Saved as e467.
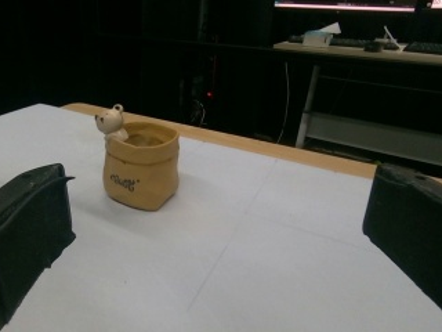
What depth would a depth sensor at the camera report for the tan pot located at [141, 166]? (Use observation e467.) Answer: About 11.8 inches.
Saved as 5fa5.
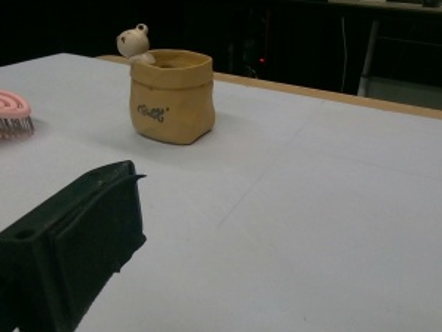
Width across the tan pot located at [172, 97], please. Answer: About 3.0 inches.
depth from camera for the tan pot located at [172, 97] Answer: About 11.5 inches.
